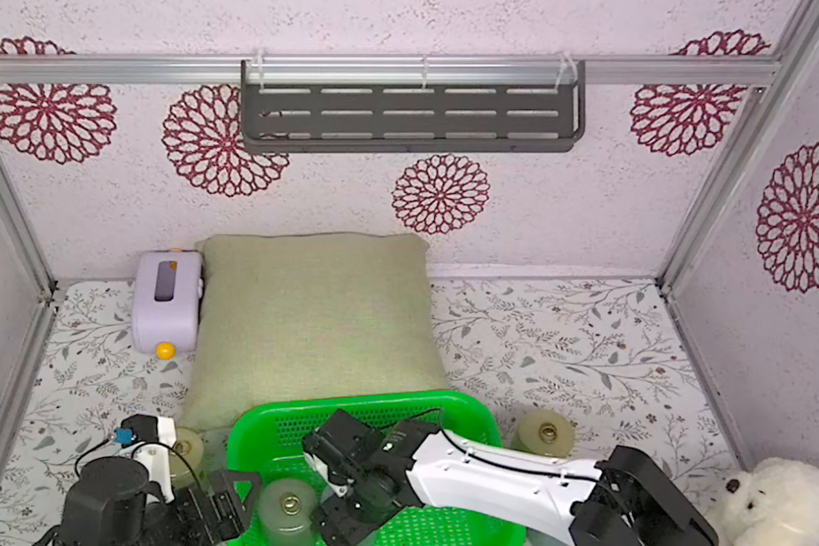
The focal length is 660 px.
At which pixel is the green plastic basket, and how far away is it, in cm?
(264, 436), 93.8 cm
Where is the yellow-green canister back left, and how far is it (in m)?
(189, 448), 0.906 m
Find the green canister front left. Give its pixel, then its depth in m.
(286, 508), 0.848 m
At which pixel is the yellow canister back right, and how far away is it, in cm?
(545, 432), 92.2 cm
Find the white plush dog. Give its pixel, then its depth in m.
(774, 512), 0.740 m
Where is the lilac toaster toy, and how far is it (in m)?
(168, 286), 1.098 m
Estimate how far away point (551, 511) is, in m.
0.533
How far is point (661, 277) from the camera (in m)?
1.266
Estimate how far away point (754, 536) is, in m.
0.735
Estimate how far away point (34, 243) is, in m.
1.199
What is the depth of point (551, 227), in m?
1.208
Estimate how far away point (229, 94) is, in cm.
100.1
